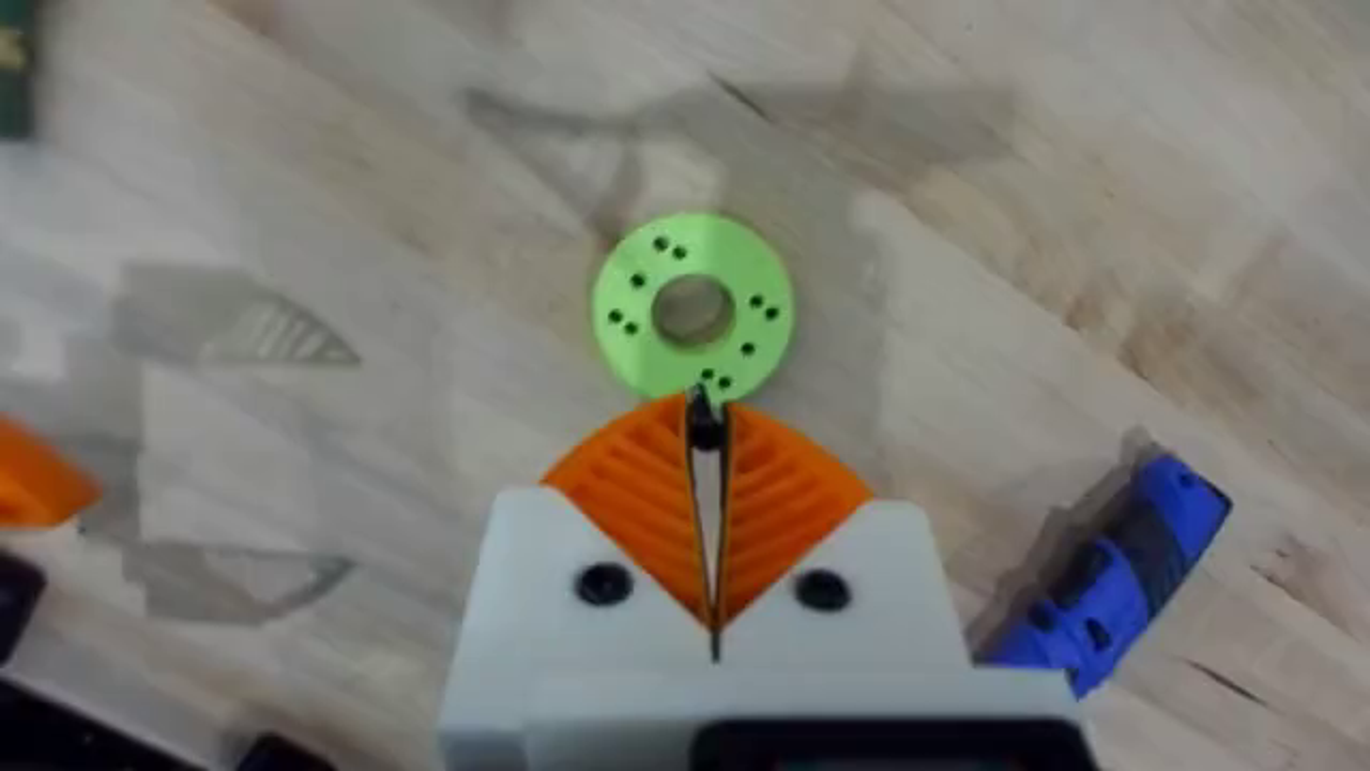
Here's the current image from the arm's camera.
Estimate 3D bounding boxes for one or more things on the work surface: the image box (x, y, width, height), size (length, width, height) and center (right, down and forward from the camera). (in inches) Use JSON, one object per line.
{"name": "green ring with holes", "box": [593, 212, 203, 191], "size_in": [3.4, 3.2, 0.8], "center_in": [0.2, -1.4, 13.8]}
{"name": "blue utility knife", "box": [980, 454, 251, 244], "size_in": [5.2, 1.7, 1.6], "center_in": [8.0, 3.7, 15.1]}

